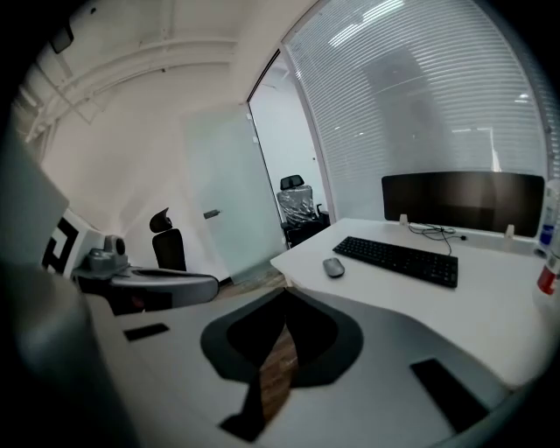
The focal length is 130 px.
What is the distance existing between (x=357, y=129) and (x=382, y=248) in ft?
2.158

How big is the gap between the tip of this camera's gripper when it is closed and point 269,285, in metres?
1.641

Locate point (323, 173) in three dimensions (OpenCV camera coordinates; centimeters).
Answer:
(28.8, -35.8, 91.4)

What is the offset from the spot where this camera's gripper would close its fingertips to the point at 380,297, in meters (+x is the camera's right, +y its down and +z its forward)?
(0.252, 0.139, 0.160)

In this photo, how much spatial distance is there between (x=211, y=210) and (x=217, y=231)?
0.267 metres

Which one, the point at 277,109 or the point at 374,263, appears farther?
the point at 277,109

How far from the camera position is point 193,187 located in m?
1.351

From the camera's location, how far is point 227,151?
1427 mm

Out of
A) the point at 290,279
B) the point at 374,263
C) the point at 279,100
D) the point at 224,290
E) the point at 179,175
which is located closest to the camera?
the point at 374,263

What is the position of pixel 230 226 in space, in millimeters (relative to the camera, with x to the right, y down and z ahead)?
(-663, 44, 1577)

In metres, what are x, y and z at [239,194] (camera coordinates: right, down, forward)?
(-0.548, -0.344, 1.562)

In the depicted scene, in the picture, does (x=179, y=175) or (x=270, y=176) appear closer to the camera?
(x=179, y=175)

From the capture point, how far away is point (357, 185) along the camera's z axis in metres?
0.748

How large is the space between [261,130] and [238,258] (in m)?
1.729

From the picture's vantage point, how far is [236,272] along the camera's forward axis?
66.29 inches

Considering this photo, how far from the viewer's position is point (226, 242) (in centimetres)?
158.4

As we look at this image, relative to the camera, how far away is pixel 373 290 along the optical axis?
0.299 metres

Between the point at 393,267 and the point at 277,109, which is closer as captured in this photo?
the point at 393,267

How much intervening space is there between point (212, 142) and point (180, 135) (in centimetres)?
41.5

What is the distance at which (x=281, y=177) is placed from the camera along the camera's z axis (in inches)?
83.18

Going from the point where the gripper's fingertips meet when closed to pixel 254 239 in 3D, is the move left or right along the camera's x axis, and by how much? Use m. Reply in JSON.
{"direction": "left", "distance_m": 0.386}

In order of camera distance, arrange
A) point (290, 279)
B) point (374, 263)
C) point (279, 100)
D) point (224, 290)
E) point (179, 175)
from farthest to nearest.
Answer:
point (279, 100) > point (224, 290) > point (179, 175) > point (290, 279) > point (374, 263)

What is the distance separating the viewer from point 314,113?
0.782 m

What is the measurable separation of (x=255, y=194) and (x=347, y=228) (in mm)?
1239

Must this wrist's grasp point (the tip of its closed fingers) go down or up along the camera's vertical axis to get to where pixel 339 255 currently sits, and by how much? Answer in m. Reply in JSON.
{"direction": "down", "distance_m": 0.081}

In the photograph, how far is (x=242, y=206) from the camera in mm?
1597

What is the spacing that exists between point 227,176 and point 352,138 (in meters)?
1.361
